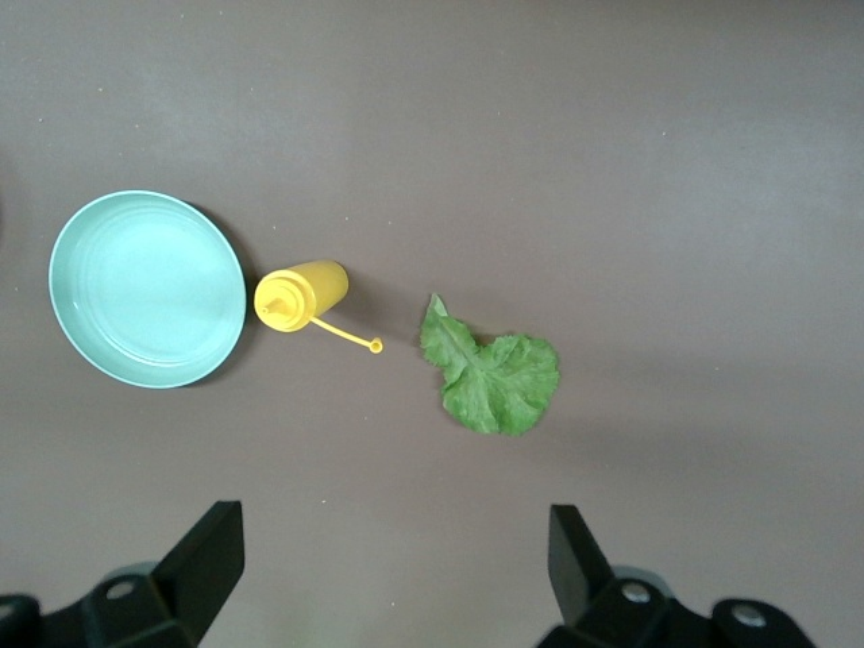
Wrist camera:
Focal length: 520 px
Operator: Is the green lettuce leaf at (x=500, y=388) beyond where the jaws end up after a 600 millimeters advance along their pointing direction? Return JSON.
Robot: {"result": false}
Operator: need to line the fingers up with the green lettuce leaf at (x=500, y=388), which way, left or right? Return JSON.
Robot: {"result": "right"}
